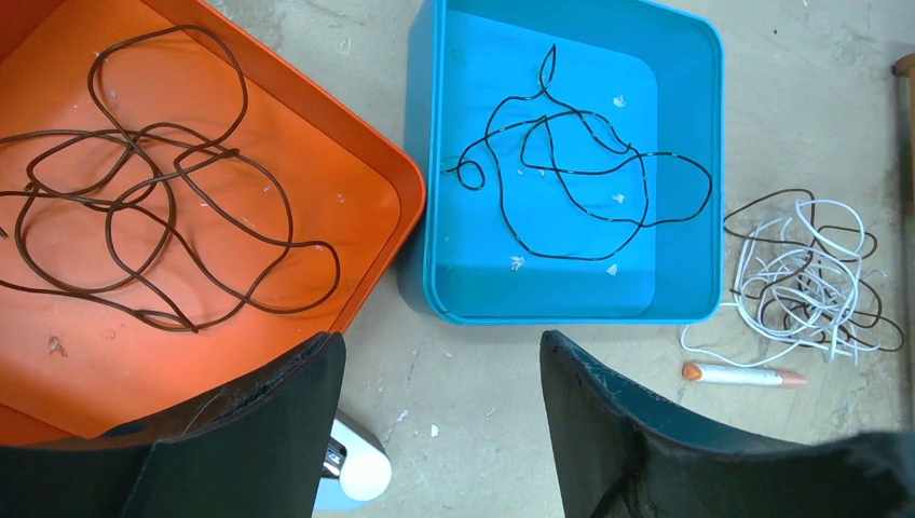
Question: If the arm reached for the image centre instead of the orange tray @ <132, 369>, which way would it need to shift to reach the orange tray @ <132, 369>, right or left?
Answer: left

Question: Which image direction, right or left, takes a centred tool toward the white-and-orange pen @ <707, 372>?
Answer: right

